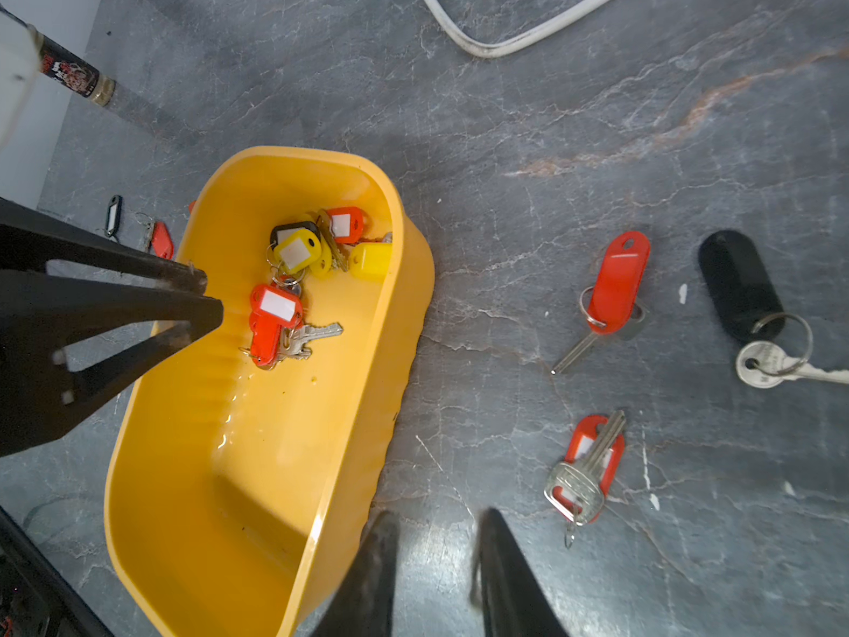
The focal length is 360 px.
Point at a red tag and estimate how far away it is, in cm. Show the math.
Pixel: (618, 281)
Edge pixels: (602, 334), (633, 231)
Size in pixels = √((633 − 602)² + (334 − 231)²) = 108 px
Physical size ≈ 5.0 cm
Distance = focal length × physical size / size in pixels = 360 × 5.0 / 108 = 16.7 cm
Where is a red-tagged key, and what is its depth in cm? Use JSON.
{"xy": [346, 218], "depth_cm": 24.5}
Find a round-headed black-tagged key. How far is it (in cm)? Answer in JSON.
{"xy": [741, 288], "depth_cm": 15.7}
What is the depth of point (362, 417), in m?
0.17
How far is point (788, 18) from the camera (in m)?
0.17
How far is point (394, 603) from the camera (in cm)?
20.2
